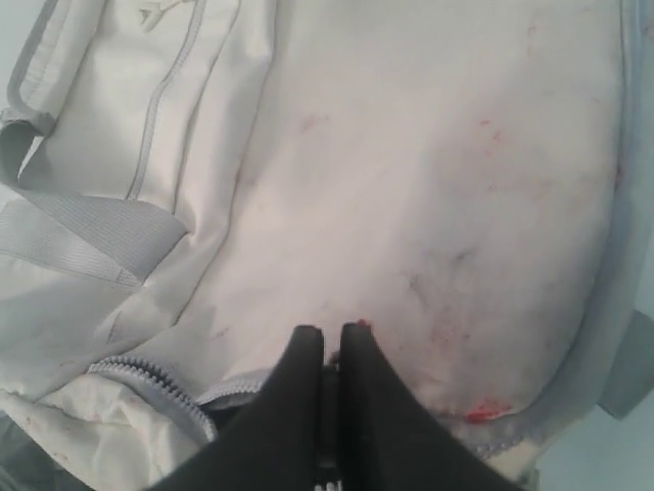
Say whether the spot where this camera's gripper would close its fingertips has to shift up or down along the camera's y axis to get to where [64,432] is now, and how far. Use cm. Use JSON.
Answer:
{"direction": "down", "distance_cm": 5.1}

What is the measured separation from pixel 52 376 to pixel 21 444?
2.17 inches

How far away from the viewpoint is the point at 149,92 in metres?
0.359

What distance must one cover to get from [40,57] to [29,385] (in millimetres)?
279

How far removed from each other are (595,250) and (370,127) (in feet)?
0.440

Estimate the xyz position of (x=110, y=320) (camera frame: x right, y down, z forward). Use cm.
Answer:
(-10.9, 4.9, 25.8)

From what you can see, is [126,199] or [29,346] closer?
[29,346]

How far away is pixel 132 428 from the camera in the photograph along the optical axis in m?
0.195

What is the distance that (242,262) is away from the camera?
0.907ft

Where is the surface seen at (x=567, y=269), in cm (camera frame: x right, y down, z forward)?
(9.2, 1.8, 19.3)

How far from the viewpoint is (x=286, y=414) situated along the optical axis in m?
0.078

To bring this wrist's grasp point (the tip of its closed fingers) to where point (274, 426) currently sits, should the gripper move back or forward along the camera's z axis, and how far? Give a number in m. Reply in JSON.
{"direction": "back", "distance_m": 0.045}

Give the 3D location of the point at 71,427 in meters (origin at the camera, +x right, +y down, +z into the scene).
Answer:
(-0.102, 0.081, 0.203)

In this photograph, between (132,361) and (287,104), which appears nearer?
(132,361)

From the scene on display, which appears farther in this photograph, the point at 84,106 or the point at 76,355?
the point at 84,106

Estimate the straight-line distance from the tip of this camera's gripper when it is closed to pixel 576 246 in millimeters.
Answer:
125

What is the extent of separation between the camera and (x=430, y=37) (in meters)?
0.289

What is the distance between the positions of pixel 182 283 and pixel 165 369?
2.45 inches

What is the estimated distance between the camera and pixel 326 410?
10.5 cm

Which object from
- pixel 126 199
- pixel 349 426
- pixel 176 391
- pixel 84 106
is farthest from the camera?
pixel 84 106

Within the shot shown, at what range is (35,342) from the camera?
9.79 inches

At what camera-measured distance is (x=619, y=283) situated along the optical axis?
0.626 feet

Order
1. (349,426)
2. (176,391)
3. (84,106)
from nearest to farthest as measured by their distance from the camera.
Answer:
(349,426) < (176,391) < (84,106)

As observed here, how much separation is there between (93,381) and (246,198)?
12.6cm

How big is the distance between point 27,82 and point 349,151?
0.272 m

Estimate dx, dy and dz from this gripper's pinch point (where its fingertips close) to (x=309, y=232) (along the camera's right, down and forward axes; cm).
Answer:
(-1.1, -2.7, 15.0)

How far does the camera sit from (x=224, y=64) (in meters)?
0.313
